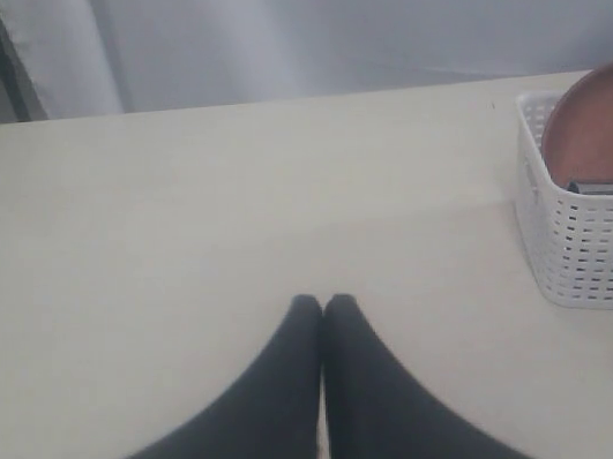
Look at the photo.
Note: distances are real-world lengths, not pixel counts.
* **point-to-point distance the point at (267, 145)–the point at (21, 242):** 0.250 m
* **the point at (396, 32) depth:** 0.716 m
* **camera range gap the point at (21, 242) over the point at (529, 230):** 0.081 m
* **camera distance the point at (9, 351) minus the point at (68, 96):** -0.337 m
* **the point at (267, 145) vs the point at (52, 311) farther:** the point at (267, 145)
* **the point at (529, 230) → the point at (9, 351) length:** 0.379 m
